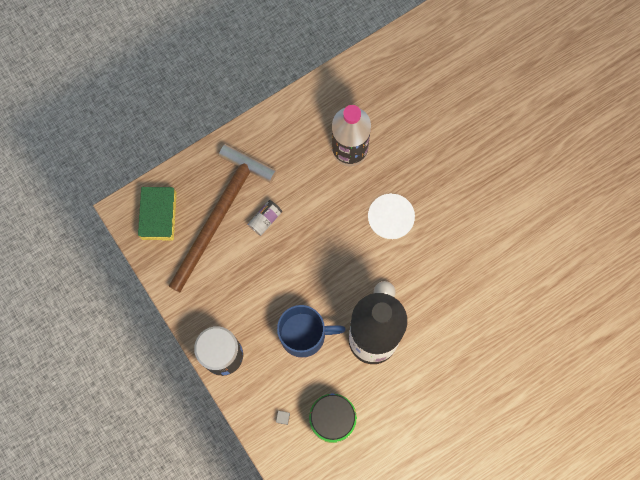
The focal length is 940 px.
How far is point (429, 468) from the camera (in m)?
1.65
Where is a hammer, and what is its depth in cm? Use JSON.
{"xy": [221, 209], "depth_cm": 173.3}
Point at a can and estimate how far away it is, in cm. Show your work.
Pixel: (218, 351)
Endpoints: (201, 333), (236, 368)
Size in pixels = sqrt((236 - 201)^2 + (368 - 333)^2) = 49 px
Actual size ≈ 8.9 cm
Distance from the camera = focal length * actual size / size in pixels = 940 * 8.9 / 49 = 170.7 cm
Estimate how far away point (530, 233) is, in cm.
174.2
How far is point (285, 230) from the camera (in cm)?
174.8
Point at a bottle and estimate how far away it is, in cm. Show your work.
Pixel: (350, 135)
Endpoints: (332, 135), (369, 135)
Size in pixels = 369 - 332 = 37 px
Actual size ≈ 6.5 cm
Distance from the camera = focal length * actual size / size in pixels = 940 * 6.5 / 37 = 165.1 cm
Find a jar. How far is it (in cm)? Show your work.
Pixel: (332, 418)
Endpoints: (333, 394), (333, 442)
Size in pixels = 442 - 394 = 48 px
Actual size ≈ 7.9 cm
Distance from the camera = focal length * actual size / size in pixels = 940 * 7.9 / 48 = 154.7 cm
